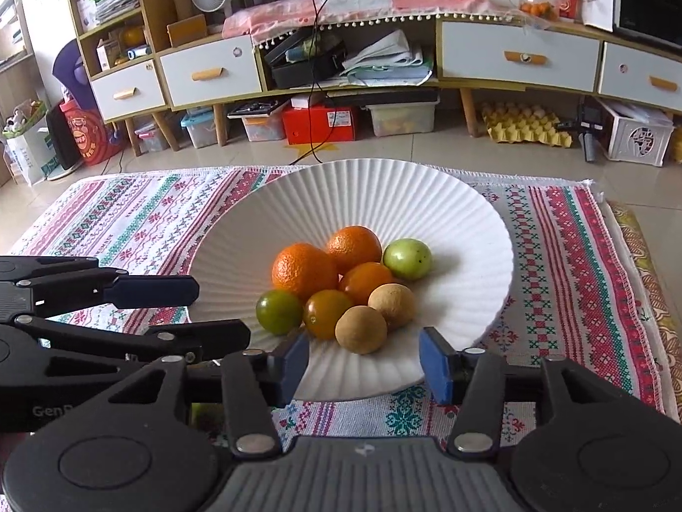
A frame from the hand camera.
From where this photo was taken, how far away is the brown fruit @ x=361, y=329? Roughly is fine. 18 cm
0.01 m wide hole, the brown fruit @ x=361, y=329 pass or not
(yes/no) no
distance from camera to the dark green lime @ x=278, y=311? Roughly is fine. 20 cm
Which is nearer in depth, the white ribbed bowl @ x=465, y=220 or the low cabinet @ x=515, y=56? the white ribbed bowl
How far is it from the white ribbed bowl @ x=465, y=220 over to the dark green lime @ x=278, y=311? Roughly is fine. 14 cm
